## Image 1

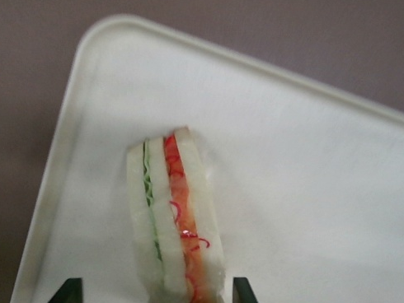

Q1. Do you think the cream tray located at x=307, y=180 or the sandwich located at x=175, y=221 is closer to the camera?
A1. The sandwich.

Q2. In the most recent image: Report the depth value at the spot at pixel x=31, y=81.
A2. 226mm.

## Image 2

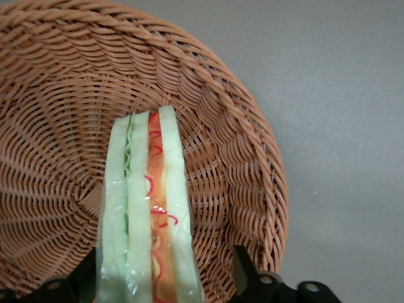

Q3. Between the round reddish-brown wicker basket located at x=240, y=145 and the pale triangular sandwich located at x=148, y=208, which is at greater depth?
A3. The round reddish-brown wicker basket.

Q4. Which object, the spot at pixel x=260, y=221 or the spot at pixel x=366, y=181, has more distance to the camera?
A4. The spot at pixel x=366, y=181.

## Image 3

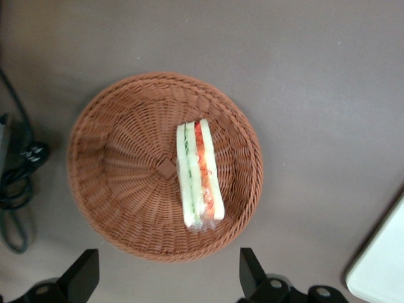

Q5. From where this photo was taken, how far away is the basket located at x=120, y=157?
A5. 395mm.

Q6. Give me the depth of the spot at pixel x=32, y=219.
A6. 451mm.

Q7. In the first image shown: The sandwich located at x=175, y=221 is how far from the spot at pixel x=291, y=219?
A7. 104mm.

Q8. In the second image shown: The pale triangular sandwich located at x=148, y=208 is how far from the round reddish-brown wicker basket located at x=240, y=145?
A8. 79mm.

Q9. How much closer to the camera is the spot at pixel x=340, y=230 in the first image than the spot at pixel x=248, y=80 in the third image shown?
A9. 136mm.

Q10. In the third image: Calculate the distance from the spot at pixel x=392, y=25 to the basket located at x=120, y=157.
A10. 446mm.

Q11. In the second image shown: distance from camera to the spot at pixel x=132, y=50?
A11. 174mm.

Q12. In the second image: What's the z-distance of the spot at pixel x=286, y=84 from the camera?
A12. 209mm.

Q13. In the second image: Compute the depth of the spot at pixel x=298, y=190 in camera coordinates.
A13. 224mm.

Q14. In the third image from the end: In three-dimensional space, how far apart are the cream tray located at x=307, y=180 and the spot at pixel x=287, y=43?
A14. 98mm.

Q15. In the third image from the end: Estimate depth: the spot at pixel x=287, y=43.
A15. 222mm.

